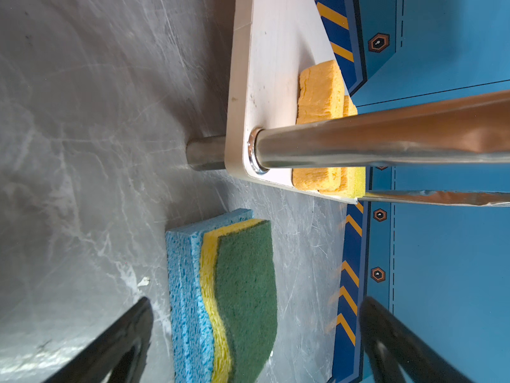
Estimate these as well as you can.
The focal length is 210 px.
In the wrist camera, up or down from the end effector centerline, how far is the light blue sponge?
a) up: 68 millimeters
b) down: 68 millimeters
b)

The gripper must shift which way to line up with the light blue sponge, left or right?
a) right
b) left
b)

